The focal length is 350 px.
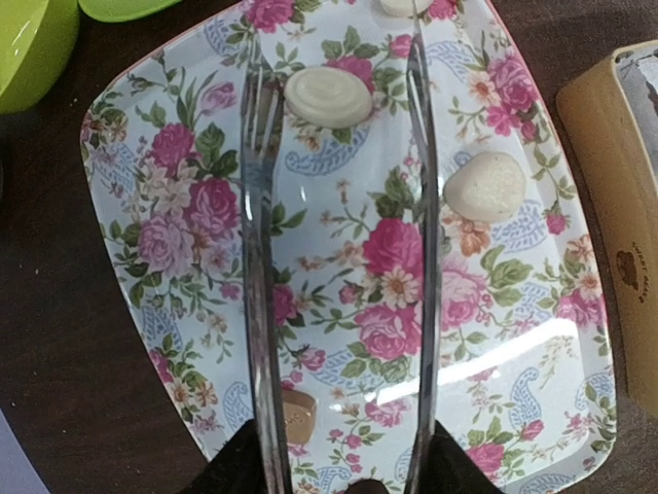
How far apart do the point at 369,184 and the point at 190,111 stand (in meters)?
0.096

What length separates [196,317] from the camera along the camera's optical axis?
0.162 m

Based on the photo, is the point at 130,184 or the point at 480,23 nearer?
the point at 480,23

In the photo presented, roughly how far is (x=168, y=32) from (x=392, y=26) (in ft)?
0.415

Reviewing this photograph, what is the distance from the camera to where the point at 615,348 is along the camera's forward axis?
14.6 cm

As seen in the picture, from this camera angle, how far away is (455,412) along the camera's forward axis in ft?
0.499

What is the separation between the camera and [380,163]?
14.5 centimetres

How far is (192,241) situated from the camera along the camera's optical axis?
0.518 ft

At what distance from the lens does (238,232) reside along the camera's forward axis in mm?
155

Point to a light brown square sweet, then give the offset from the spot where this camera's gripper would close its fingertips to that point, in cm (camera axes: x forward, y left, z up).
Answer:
(298, 417), offset (5.8, 2.0, -2.2)

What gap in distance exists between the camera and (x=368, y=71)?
14.1 centimetres

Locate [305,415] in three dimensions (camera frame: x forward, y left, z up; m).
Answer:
(0.151, 0.015, -0.074)

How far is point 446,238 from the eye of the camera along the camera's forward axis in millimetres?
145

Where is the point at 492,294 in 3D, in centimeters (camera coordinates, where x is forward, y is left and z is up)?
(14.5, -7.0, -1.7)

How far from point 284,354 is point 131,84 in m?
0.159

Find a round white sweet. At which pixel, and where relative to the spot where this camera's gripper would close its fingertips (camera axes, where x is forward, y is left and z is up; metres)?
[328, 97], offset (0.038, 0.005, 0.118)

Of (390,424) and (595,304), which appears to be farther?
(390,424)

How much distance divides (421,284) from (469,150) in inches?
2.47
